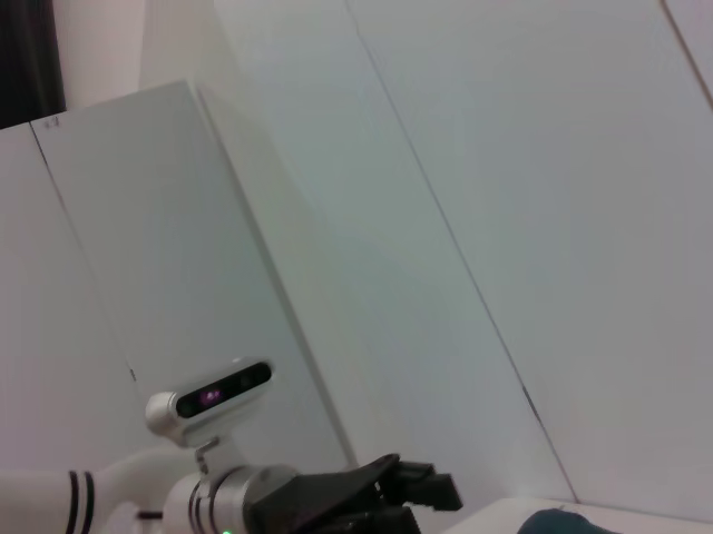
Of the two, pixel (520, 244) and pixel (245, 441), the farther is pixel (245, 441).
